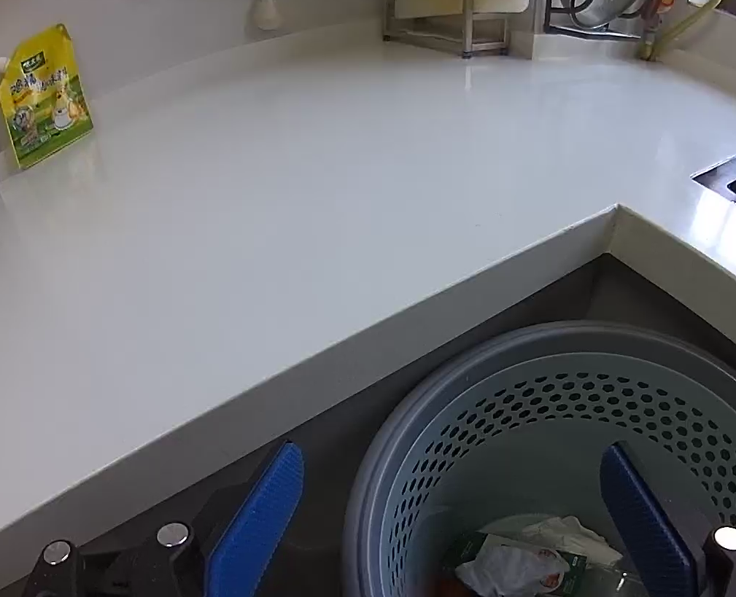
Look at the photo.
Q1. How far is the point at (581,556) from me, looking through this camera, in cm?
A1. roughly 31.6 cm

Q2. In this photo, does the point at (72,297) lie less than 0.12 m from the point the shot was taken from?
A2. nope

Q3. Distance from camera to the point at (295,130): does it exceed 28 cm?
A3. yep

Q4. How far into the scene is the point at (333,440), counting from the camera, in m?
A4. roughly 0.224 m

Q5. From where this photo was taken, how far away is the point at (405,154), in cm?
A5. roughly 30.0 cm

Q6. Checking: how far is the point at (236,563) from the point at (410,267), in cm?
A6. roughly 15.6 cm

